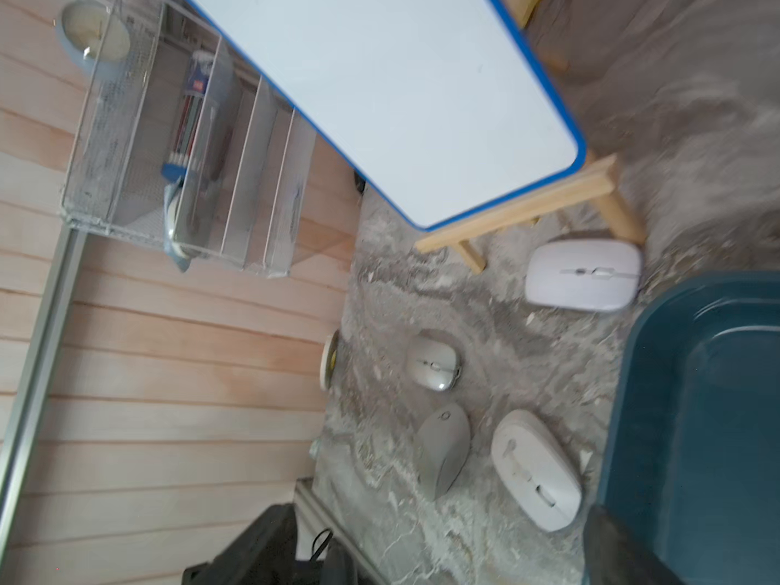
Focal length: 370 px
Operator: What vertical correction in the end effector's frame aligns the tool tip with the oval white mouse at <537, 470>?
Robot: Down 16.5cm.
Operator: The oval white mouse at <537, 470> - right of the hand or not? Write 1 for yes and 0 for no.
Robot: 1
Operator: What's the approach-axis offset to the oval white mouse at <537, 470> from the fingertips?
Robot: About 16.4cm.
